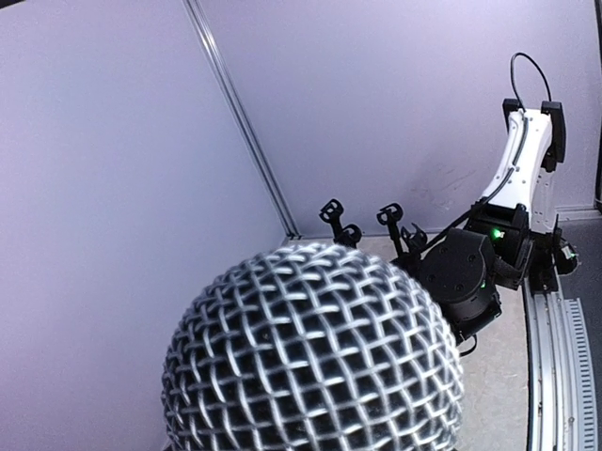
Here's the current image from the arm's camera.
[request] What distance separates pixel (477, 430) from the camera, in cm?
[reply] Depth: 44.2 cm.
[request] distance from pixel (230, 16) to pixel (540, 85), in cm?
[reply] Estimated: 81.3 cm.
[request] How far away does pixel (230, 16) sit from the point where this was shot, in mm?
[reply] Pixel (230, 16) sits about 767 mm away.
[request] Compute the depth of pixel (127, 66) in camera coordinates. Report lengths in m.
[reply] Somewhere near 0.617 m.
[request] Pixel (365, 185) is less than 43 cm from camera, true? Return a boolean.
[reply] False
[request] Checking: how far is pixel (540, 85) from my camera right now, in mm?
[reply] Approximately 597 mm.
